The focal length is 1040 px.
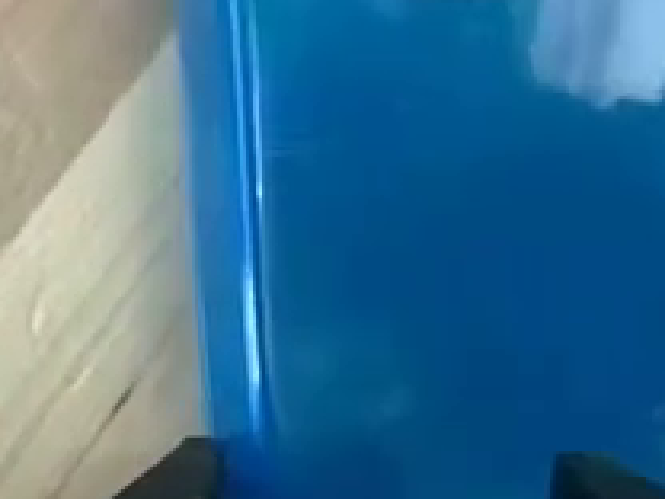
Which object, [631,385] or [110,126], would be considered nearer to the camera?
[110,126]

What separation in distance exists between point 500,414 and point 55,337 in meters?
0.062

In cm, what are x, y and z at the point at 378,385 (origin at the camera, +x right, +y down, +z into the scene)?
(0.6, 1.7, 12.6)

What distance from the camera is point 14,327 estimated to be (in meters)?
0.100

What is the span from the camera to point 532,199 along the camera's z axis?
14.3 cm

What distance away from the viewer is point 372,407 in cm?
12.5

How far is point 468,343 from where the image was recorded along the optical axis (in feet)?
0.441

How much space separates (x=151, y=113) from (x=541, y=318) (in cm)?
6.2

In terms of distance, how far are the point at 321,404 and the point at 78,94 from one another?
44 millimetres

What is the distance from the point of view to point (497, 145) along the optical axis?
14.1 centimetres

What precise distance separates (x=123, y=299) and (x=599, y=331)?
7.3 cm

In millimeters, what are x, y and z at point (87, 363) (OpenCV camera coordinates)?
(-25, 12, 105)

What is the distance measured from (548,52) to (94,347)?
0.079 metres

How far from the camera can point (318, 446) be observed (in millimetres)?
120

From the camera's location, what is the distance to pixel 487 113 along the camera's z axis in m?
0.141

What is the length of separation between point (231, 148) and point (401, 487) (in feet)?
0.152

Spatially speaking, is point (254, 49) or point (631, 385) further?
point (631, 385)

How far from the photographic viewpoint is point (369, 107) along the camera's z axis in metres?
0.130

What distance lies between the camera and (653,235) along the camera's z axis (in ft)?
0.517

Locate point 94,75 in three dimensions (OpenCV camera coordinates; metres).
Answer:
(-0.025, -0.018, 0.108)
